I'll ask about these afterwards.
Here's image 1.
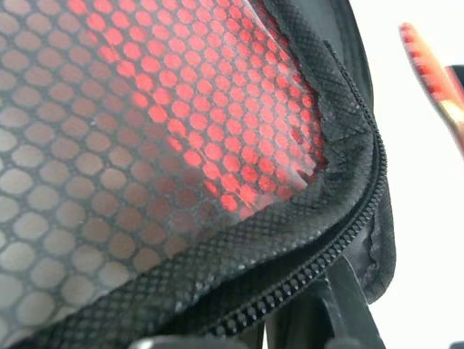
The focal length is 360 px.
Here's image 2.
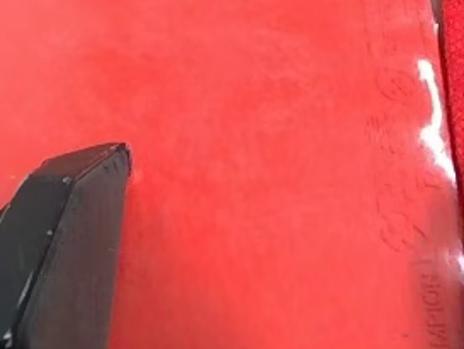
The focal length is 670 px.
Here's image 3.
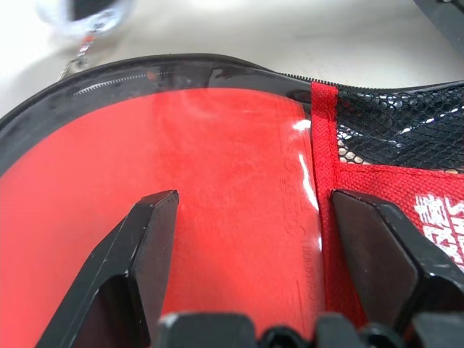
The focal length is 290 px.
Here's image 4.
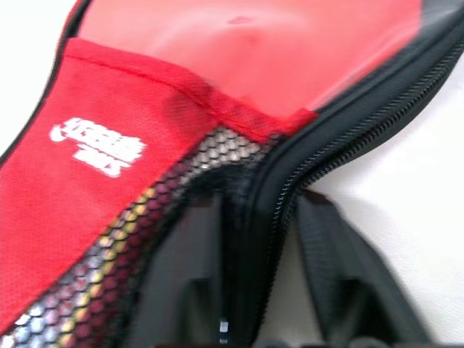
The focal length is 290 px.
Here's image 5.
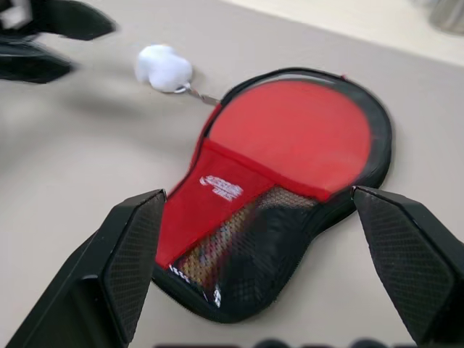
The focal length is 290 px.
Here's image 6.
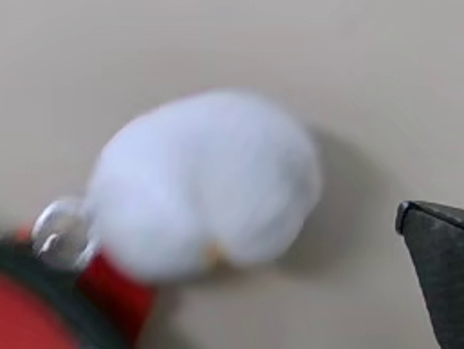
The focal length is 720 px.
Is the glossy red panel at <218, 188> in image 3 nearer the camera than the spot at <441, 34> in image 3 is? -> yes
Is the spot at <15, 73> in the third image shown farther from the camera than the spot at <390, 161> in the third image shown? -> yes
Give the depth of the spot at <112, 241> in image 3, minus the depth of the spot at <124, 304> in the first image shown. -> -4 cm
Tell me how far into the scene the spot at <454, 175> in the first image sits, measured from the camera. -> approximately 35 cm
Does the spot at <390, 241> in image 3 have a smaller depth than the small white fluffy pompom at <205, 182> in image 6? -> yes
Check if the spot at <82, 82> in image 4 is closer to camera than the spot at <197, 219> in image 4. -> no
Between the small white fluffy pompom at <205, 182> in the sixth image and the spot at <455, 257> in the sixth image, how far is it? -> approximately 11 cm
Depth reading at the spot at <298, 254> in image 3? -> approximately 10 cm
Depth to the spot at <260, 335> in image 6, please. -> approximately 21 cm
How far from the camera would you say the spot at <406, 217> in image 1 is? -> approximately 24 cm
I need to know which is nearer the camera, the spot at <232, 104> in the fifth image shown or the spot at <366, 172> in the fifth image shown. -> the spot at <366, 172> in the fifth image shown
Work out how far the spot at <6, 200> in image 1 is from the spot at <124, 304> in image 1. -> approximately 6 cm
